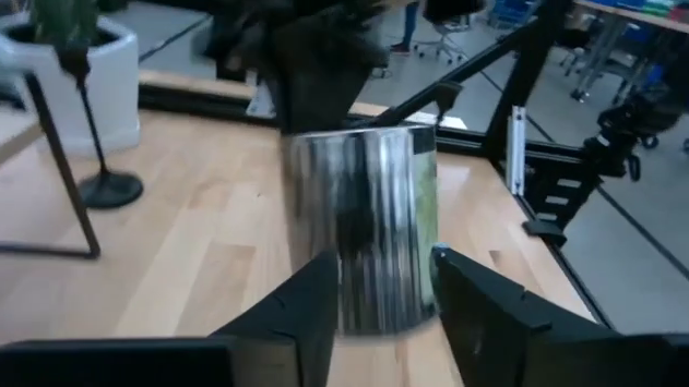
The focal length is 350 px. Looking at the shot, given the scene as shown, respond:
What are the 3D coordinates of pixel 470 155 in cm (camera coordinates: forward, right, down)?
(66.1, 23.6, -7.2)

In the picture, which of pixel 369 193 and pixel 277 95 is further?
pixel 277 95

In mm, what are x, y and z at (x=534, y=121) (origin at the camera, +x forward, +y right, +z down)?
(3363, 1824, -692)

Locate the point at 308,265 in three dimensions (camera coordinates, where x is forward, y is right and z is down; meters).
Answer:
(0.091, -0.009, 0.019)

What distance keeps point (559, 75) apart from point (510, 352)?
6.123 meters

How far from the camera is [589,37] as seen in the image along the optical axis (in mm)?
4687

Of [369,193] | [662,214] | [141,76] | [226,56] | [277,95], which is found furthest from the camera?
[662,214]

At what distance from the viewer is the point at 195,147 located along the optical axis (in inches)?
20.73

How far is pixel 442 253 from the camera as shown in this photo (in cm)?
9.9

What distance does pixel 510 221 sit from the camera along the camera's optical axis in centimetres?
50.7

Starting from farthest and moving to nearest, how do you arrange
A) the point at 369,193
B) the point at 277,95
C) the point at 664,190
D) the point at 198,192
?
the point at 664,190, the point at 198,192, the point at 277,95, the point at 369,193

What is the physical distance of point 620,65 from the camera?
418.4 centimetres

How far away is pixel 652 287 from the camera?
1.806 m

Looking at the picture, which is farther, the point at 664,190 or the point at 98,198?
the point at 664,190

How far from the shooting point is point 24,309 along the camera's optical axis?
0.945ft

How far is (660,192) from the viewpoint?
108.51 inches

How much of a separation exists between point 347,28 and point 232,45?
0.084 metres

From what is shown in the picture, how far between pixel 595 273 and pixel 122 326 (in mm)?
2180

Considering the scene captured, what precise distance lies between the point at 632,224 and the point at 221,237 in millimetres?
2811

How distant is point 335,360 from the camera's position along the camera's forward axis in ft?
0.972

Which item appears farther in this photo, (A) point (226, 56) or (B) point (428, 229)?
(A) point (226, 56)

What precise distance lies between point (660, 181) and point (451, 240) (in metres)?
3.551

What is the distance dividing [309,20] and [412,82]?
11.138 ft
